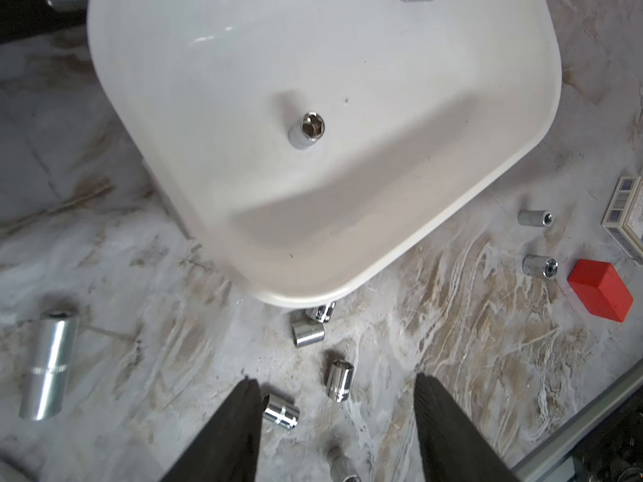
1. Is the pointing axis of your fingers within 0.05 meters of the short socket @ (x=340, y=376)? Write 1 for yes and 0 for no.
0
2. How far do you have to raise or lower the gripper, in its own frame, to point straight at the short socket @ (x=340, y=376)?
down: 0.096 meters
